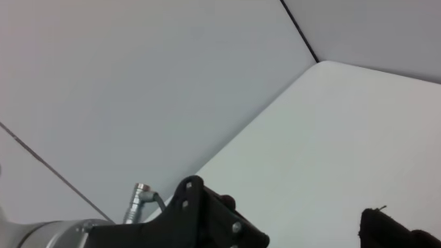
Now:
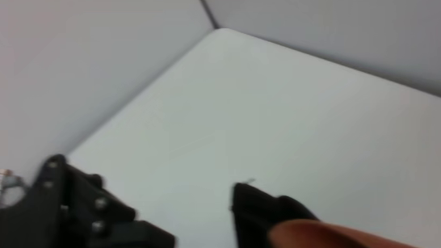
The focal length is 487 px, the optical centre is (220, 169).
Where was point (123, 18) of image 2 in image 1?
[228, 58]
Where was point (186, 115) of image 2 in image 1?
[289, 145]
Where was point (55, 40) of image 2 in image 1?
[168, 82]
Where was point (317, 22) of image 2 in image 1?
[422, 45]
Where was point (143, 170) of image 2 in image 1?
[247, 198]
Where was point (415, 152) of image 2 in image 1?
out of view
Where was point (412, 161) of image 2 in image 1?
out of view
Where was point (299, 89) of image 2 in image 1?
[405, 113]
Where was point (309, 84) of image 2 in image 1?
[416, 108]
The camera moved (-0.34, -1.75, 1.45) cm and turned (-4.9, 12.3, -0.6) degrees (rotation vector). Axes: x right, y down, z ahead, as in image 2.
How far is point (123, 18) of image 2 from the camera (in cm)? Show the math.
Match in image 1: (228, 58)
Lens distortion: small
Without the rotation = (228, 58) rotated by (4.9, -12.3, 0.6) degrees = (122, 10)
Shift in y = 10 - 18 = -8 px, too small to triangulate
Depth by eye ≈ 68.1 cm
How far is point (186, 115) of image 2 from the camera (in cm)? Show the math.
Match in image 1: (289, 145)
Lens distortion: small
Without the rotation = (289, 145) rotated by (4.9, -12.3, 0.6) degrees = (184, 103)
Shift in y = 103 - 115 = -12 px
Pixels from centre = 103 - 169 = -66 px
Depth = (focal length * move down - pixels from centre * move ahead) / shift = (487 * (-1.75) - (-66) * 1.45) / (-12) = (-852.25 - (-95.7)) / (-12) = -756.55 / (-12) = 63.0 cm
